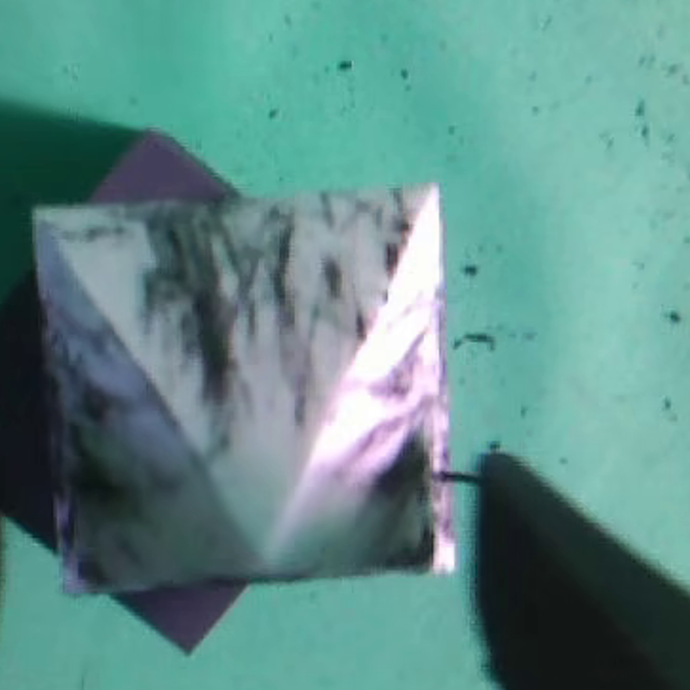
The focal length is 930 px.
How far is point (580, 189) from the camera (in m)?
0.209
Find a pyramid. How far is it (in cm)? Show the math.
Location: (246, 388)
Opposite edges: (55, 400), (445, 375)
Apparent size = sqrt((445 - 55)^2 + (400 - 375)^2) = 391 px
Actual size: about 5.3 cm
Depth = focal length * actual size / apparent size = 930 * 5.3 / 391 = 12.6 cm
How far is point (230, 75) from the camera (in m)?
0.206
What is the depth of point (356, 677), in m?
0.214
